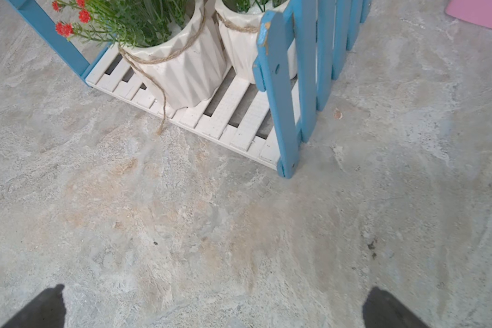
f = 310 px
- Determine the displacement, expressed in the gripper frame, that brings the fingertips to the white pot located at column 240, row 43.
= Right: 20mm / up: 23mm / forward: 214mm
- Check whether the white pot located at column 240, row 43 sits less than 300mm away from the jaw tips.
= Yes
